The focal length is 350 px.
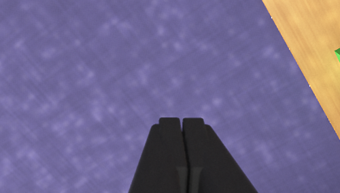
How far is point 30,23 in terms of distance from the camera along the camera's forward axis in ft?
0.739

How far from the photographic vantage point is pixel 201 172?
0.273 feet

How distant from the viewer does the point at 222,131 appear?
0.888 feet

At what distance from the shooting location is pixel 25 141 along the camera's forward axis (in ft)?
0.881

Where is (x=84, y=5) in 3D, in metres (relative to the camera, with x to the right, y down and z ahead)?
(-0.056, -0.059, 0.222)

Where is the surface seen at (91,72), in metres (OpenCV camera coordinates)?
(-0.055, -0.017, 0.244)

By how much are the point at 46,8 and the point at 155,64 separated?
82 millimetres

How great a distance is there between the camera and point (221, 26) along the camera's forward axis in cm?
23.3

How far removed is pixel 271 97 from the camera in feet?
0.848

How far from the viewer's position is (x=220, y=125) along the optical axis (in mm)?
268

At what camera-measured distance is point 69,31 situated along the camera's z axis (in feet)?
0.752

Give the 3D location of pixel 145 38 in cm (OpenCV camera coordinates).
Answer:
(-1.7, -3.9, 23.4)

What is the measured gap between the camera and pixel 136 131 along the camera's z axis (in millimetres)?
268
